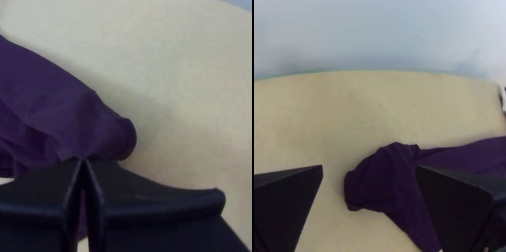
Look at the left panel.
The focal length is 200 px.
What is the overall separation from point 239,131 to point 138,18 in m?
0.217

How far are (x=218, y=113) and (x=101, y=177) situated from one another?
19.9cm

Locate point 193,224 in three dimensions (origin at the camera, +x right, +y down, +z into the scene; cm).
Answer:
(1.8, 2.5, 4.5)

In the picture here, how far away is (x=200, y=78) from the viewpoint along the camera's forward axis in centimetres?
23.8

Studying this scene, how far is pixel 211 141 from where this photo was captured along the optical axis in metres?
0.215

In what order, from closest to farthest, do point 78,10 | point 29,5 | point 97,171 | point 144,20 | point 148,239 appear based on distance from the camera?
point 148,239, point 97,171, point 144,20, point 78,10, point 29,5

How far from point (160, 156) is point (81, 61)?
0.551 feet

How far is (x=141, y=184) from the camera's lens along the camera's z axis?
0.061 metres

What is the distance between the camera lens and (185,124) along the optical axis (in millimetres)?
225

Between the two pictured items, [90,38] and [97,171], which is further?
[90,38]

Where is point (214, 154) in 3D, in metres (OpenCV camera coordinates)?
(0.100, 0.034, 0.210)

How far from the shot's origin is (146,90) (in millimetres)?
244

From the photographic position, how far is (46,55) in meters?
0.285

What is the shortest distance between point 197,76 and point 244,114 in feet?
0.254

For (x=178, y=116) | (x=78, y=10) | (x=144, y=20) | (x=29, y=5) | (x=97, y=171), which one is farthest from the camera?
(x=29, y=5)

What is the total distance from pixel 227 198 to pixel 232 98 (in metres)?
0.116

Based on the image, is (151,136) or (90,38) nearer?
(151,136)

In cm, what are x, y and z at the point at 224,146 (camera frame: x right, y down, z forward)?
(11.4, 2.5, 21.1)

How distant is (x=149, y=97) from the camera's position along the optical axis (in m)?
0.240

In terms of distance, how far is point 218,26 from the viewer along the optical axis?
25.8 cm

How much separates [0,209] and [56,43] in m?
0.309

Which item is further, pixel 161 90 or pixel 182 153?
pixel 161 90

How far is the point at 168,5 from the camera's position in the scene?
28.2cm
